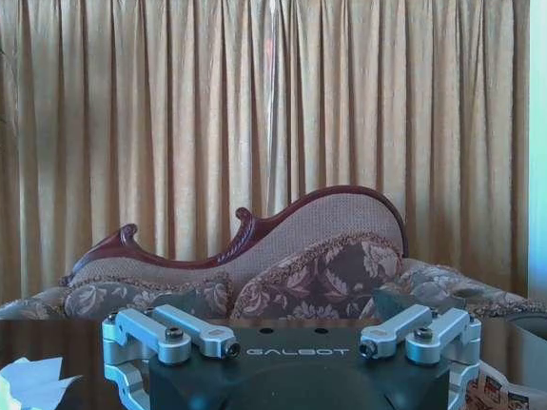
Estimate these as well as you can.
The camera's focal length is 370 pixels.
The depth at point <97, 221> is 2.34 meters.
Relative to the camera, point <244, 2> sits at a depth of 2.33 meters.
The image puts point <308, 159> at a depth of 2.40 meters.
Comparing point <191, 174> and point <48, 352>, the smaller distance from the camera belongs to point <48, 352>.
As far as I can tell, point <501, 109> is 2.42 meters from the camera.
The actual distance between point <308, 159> and point <384, 35> is close to 0.94 meters.
Taking depth into account, point <191, 174> and point <501, 109> are 2.03 meters apart.
Looking through the camera, point <384, 35> is about 2.41 meters away.
